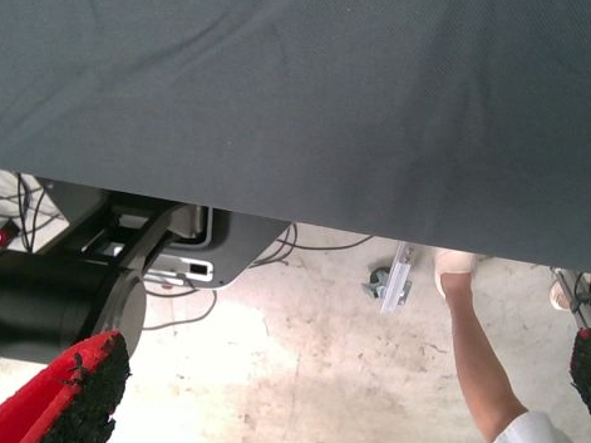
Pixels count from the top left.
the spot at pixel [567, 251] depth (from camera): 25.5 cm
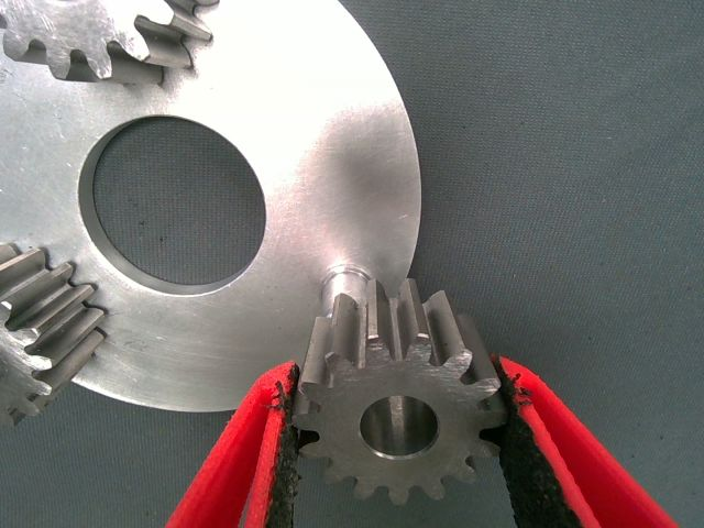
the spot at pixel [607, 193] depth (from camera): 13.0 cm
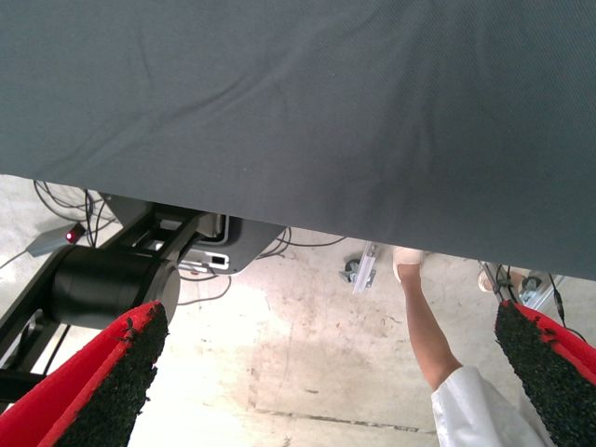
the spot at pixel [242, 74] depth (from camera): 20.0 cm
